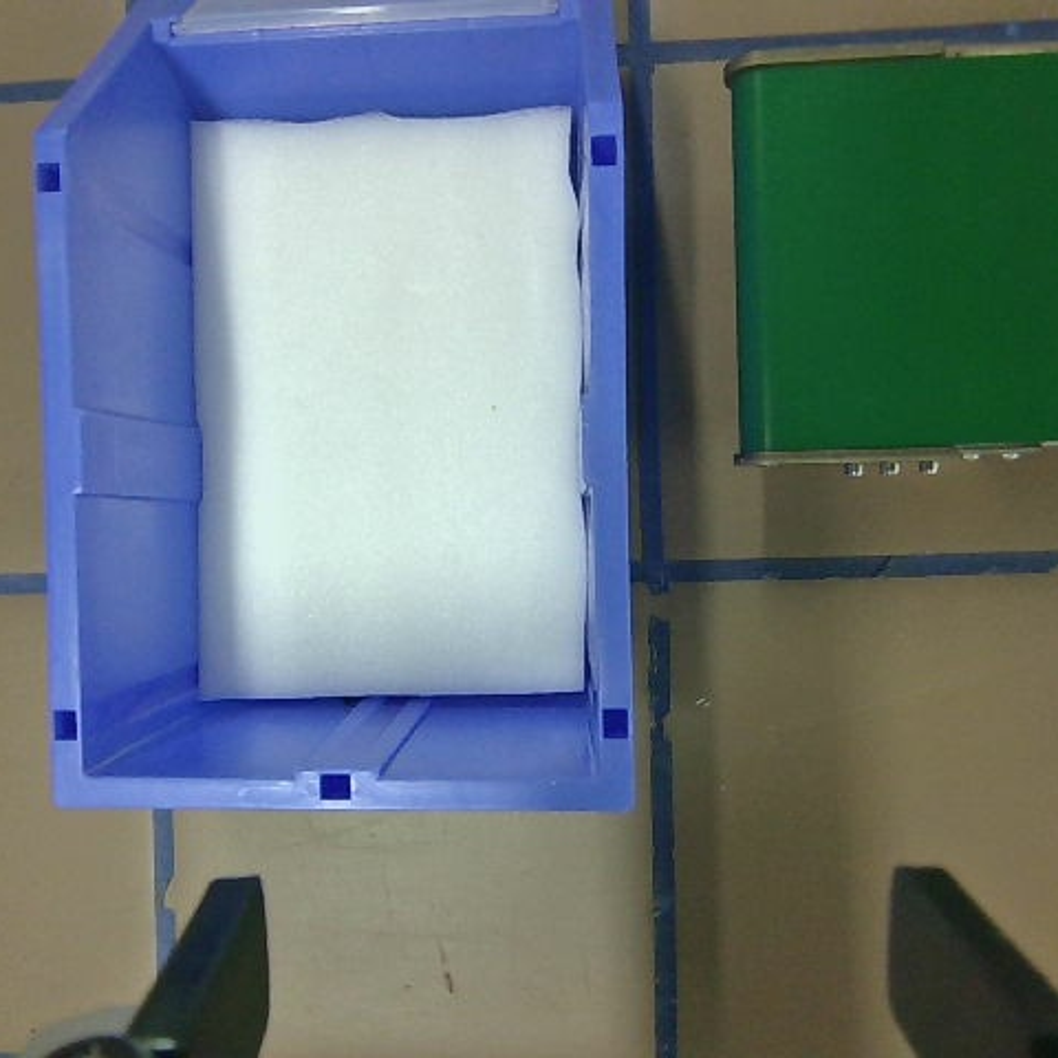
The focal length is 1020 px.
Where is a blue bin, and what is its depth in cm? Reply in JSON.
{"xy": [139, 743], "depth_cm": 38.9}
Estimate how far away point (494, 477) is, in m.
0.442
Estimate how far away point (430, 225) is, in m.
0.442
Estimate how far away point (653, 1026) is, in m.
0.473
